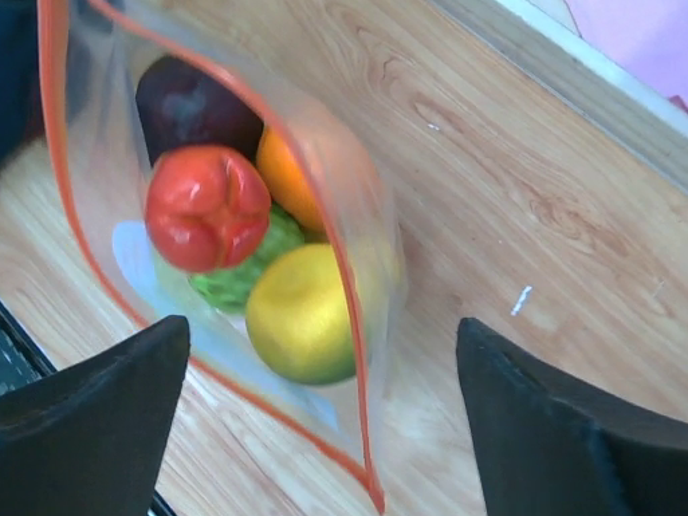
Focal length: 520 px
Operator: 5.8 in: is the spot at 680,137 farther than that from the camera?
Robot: Yes
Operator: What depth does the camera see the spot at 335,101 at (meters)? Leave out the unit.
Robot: 0.441
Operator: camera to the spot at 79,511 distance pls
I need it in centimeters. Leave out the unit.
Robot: 8.9
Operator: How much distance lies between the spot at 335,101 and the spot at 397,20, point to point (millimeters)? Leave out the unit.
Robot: 92
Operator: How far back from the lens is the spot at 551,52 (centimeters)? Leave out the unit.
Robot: 39.4
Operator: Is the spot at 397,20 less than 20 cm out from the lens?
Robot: No
